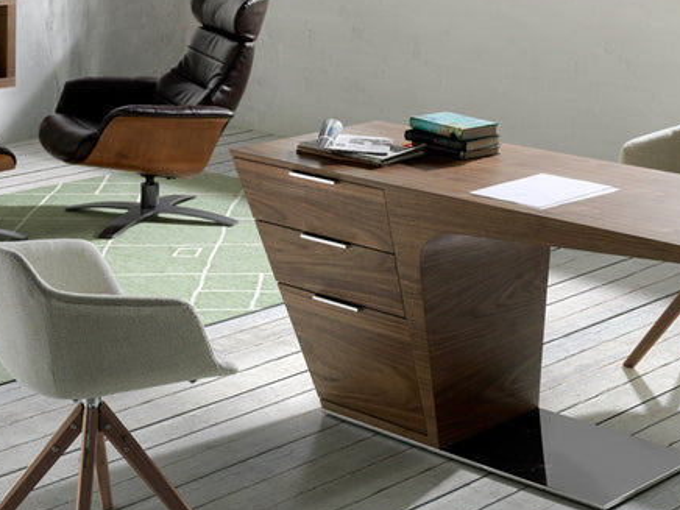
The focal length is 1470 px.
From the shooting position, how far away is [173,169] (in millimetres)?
6062

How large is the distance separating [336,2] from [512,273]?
3.97m

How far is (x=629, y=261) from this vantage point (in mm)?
5884

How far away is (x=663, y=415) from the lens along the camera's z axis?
167 inches

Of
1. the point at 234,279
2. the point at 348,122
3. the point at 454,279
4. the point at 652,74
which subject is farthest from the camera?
the point at 348,122

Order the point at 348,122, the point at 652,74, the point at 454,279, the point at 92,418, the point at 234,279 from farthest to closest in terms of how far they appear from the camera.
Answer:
1. the point at 348,122
2. the point at 652,74
3. the point at 234,279
4. the point at 454,279
5. the point at 92,418

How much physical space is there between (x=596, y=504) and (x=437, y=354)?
0.55 metres

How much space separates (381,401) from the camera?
159 inches

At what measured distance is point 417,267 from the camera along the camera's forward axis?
12.1 feet

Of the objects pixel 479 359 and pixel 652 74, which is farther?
pixel 652 74

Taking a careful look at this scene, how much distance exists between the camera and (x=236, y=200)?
667cm

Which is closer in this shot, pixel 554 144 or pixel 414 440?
pixel 414 440

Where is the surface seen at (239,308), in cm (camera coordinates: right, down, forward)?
(-35, 19, 516)

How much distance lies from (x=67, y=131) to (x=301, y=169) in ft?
7.64

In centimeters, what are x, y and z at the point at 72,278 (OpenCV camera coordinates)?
(-63, 6, 343)

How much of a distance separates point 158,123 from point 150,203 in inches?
19.2

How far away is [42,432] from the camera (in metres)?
4.01

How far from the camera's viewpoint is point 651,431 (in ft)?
13.5

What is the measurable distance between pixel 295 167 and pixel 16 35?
13.2 feet

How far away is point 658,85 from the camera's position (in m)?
6.51

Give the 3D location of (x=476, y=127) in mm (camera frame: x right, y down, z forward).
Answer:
(377, -354, 4071)

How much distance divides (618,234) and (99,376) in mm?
1201

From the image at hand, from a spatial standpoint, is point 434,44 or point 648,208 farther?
point 434,44
